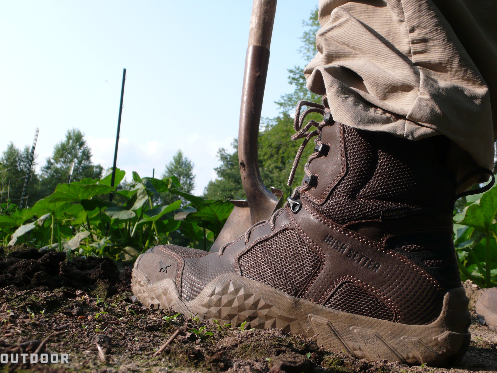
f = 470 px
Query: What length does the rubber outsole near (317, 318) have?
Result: 290mm
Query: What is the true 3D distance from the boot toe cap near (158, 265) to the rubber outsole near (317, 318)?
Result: 182mm
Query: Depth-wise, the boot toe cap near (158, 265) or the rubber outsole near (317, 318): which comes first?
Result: the rubber outsole
